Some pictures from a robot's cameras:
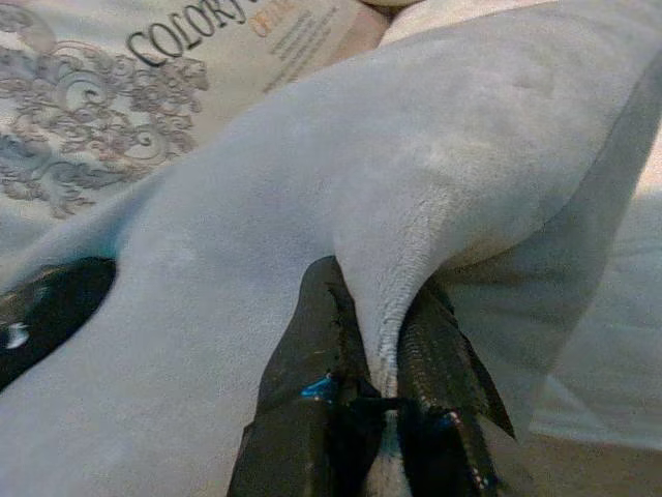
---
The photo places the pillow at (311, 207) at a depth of 4.4 inches.
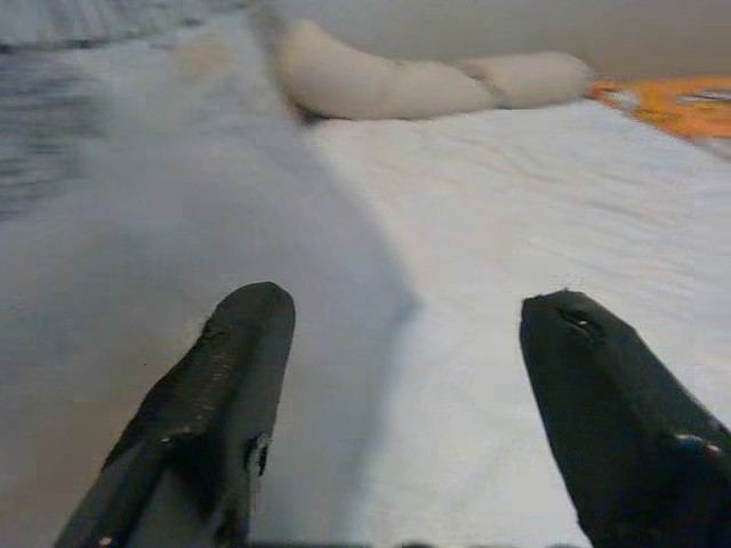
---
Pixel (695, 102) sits 39.8 inches from the camera.
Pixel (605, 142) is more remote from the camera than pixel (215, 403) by 32.0 inches.
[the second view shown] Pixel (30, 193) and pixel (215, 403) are 12.3 inches apart.
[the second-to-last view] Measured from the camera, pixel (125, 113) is 22.5 inches away.
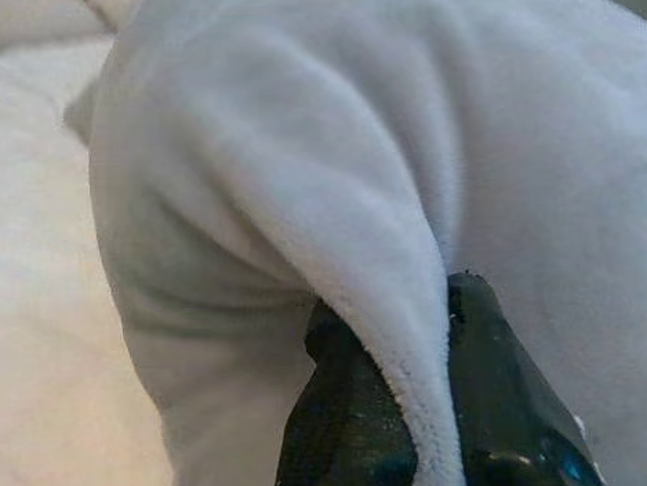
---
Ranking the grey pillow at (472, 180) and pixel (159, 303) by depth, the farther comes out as pixel (159, 303).
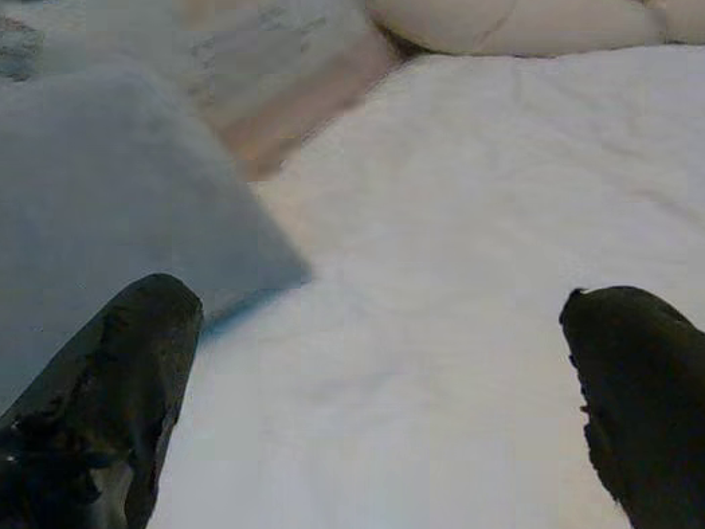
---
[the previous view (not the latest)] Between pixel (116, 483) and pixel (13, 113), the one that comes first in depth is pixel (116, 483).
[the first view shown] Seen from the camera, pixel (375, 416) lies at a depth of 2.4 inches.
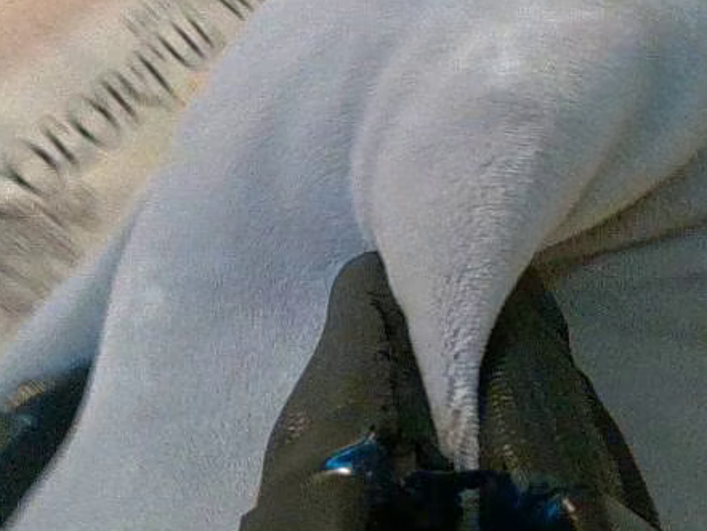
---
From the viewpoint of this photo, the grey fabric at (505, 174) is 2.7 inches away.
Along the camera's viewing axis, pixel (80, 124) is 30.9 inches out.
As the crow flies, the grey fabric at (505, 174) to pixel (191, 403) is 2.7 inches.
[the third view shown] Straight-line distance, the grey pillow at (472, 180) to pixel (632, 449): 1.9 inches.
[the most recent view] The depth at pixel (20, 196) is 28.8 inches.
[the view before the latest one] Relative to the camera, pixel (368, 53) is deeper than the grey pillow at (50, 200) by 26.5 inches.
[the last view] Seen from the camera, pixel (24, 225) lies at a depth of 28.6 inches.
